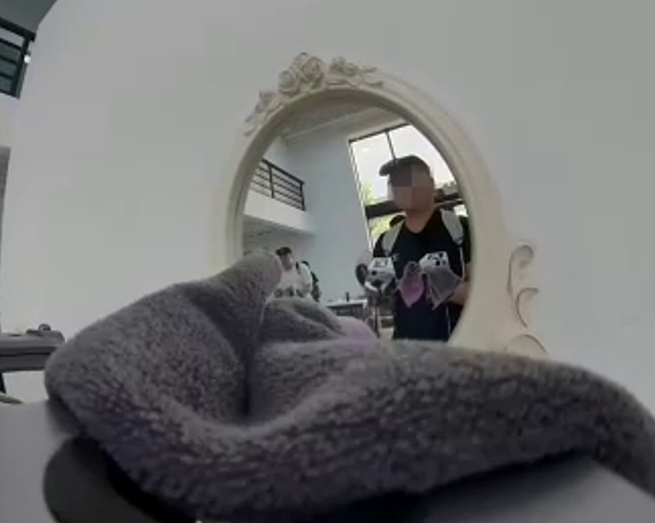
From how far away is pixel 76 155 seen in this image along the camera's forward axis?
2.939ft

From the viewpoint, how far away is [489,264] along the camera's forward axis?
453 millimetres

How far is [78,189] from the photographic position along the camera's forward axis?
2.862ft

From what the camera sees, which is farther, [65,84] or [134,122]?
[65,84]

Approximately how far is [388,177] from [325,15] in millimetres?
373

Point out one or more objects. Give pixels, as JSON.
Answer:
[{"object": "grey cloth", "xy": [343, 412]}]

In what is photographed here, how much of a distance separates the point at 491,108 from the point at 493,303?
0.29 meters

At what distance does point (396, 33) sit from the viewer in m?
0.49

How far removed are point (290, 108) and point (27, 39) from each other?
307.4cm

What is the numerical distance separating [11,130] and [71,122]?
52.63 inches

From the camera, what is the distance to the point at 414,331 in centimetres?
53.1

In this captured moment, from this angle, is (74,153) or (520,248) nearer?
(520,248)

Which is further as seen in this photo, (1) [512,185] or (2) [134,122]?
(2) [134,122]

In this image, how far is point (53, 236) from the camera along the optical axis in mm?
943

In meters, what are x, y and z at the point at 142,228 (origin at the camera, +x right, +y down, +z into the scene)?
(-0.491, -0.081, 0.719)

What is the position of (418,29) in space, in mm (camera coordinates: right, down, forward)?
(188, -405, 473)

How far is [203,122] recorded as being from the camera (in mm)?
650

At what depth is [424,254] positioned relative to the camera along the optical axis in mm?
528
